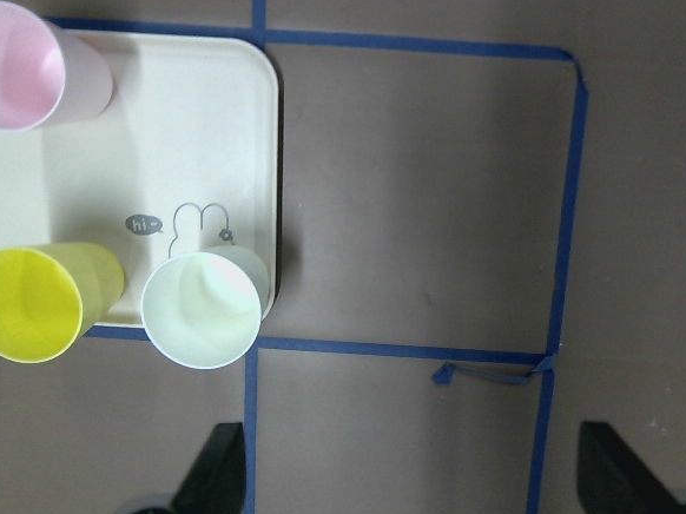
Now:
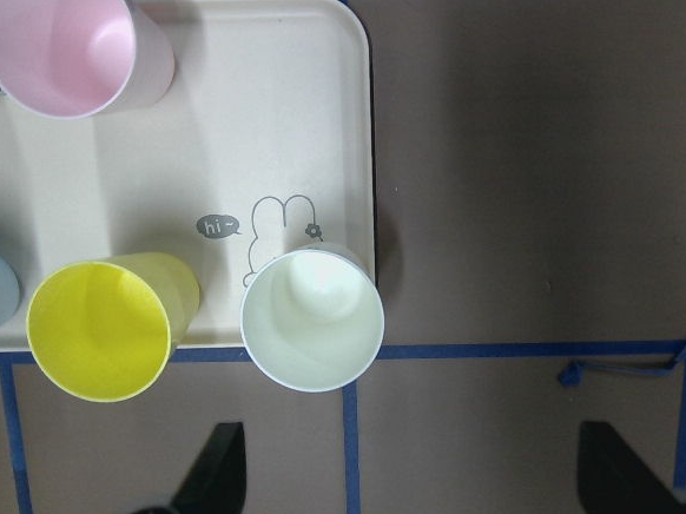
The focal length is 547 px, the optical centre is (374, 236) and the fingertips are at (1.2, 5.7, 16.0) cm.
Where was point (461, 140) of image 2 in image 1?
[357, 169]
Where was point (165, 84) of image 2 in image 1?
[104, 102]
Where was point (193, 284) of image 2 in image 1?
[118, 272]
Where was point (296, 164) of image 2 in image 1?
[214, 178]
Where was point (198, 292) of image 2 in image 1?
[123, 280]
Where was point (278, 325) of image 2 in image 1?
[185, 313]
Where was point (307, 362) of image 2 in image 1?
[201, 346]
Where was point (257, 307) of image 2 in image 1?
[160, 297]
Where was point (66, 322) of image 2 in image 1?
[1, 294]
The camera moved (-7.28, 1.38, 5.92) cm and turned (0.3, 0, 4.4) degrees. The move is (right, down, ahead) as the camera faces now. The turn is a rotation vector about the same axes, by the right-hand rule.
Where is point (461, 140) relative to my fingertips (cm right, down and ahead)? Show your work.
Match in image 1: (357, 169)
Lens distortion: small
Corrected for the turn = (357, 169) rotated by (-0.3, 0, -4.4) degrees = (352, 173)
Disparity in x = 352 - 461 = -109 px
Pixels from centre = 352 - 374 = -22 px
Depth = (focal length * move right - pixels from centre * move ahead) / disparity = (547 * (-7.28) - (-22) * 5.92) / (-109) = (-3982.16 - (-130.24)) / (-109) = -3851.92 / (-109) = 35.3 cm
Right of the camera = (x - centre x) * depth / focal length = (461 - 374) * 35.3 / 547 = 5.6 cm
Down from the camera = (y - centre y) * depth / focal length = (140 - 236) * 35.3 / 547 = -6.2 cm
Offset = (right, down, depth) - fingertips = (5.6, -6.2, 35.3) - (1.2, 5.7, 16.0) = (4.4, -11.9, 19.3) cm
Between the fingers? no
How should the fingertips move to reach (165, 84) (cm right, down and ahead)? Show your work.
Match in image 1: (104, 102)
Lens distortion: small
Corrected for the turn = (104, 102) rotated by (-0.3, 0, -4.4) degrees = (95, 126)
Disparity in x = 95 - 165 = -70 px
Pixels from centre = 95 - 374 = -279 px
Depth = (focal length * move right - pixels from centre * move ahead) / disparity = (547 * (-7.28) - (-279) * 5.92) / (-70) = (-3982.16 - (-1651.68)) / (-70) = -2330.48 / (-70) = 33.3 cm
Right of the camera = (x - centre x) * depth / focal length = (165 - 374) * 33.3 / 547 = -12.7 cm
Down from the camera = (y - centre y) * depth / focal length = (84 - 236) * 33.3 / 547 = -9.3 cm
Offset = (right, down, depth) - fingertips = (-12.7, -9.3, 33.3) - (1.2, 5.7, 16.0) = (-13.9, -15.0, 17.3) cm
Between the fingers? no
